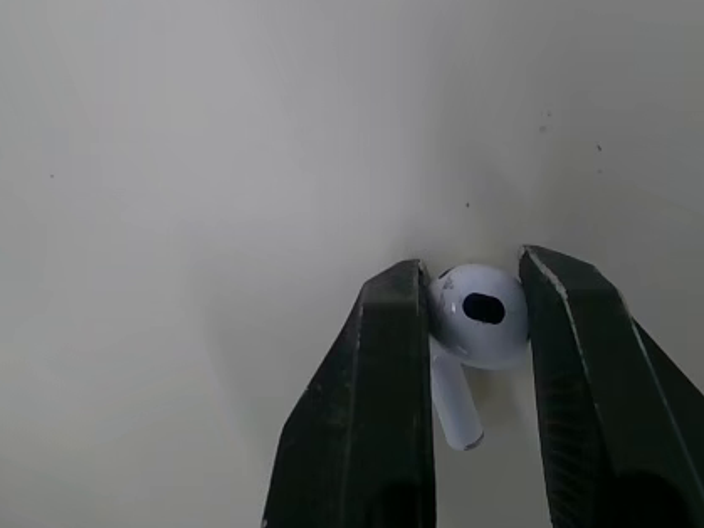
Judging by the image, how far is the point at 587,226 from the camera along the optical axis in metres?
0.098

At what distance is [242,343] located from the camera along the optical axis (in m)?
0.112

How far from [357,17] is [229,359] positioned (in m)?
0.059

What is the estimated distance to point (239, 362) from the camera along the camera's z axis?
0.372 ft

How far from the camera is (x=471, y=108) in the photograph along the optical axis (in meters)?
0.094

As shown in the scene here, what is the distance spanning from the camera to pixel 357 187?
101 millimetres

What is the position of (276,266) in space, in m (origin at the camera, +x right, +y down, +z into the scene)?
(-0.012, 0.000, 0.107)

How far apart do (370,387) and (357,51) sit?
0.049m

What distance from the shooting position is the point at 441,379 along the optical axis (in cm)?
9.7

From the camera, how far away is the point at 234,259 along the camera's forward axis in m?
0.107

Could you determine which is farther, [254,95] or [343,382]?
[254,95]

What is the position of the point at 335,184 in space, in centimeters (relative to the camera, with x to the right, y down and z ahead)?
(-0.2, -1.2, 10.1)

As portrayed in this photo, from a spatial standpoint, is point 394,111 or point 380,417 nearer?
point 380,417

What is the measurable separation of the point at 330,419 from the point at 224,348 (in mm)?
47

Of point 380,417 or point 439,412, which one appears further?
point 439,412

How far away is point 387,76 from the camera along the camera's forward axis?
94mm

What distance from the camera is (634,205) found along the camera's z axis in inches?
3.78

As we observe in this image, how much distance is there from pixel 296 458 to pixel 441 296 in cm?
3.3

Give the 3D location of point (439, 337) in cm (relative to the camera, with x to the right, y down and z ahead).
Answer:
(1.2, 1.0, 9.3)

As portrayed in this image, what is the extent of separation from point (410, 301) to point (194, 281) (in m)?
0.044

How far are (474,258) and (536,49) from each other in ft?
0.108
